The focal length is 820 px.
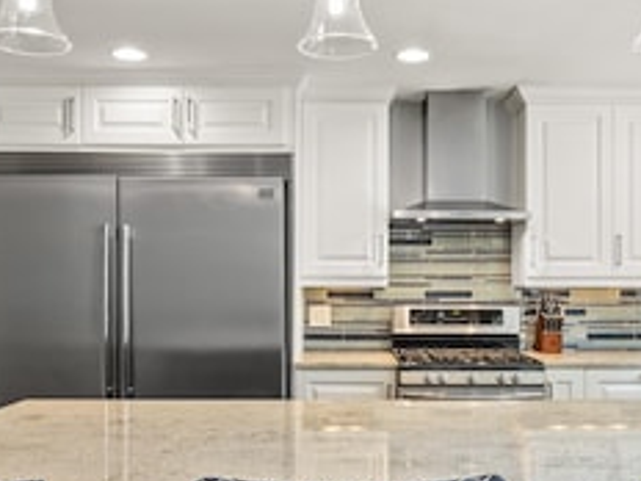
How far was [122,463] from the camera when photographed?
1630mm

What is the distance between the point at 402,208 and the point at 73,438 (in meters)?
2.72

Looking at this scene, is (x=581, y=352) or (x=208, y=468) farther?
(x=581, y=352)

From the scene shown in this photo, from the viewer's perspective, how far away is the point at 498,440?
72.3 inches

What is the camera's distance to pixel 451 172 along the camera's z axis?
14.2ft

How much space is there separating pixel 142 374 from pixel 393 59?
182cm

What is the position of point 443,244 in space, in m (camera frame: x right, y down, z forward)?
(0.69, 0.04, 4.57)

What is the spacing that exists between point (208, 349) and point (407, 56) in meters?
1.59

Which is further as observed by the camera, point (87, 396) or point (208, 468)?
point (87, 396)

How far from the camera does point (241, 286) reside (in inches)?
147

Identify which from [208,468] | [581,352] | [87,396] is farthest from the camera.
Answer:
[581,352]

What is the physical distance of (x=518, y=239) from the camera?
4.38 m

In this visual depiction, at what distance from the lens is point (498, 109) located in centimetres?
456

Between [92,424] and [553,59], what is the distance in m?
2.68

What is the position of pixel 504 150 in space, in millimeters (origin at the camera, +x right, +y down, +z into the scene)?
(1010, -475, 4489)

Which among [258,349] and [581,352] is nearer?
[258,349]

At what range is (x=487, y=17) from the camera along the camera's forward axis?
324 cm

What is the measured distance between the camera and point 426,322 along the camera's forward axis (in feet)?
14.7

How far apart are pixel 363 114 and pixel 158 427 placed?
250cm

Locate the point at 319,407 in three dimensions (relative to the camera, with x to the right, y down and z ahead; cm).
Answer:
(0, 50, 240)

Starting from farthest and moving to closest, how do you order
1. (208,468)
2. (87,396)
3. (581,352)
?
(581,352)
(87,396)
(208,468)

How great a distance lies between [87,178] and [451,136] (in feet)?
6.04

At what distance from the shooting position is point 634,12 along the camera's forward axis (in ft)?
10.3
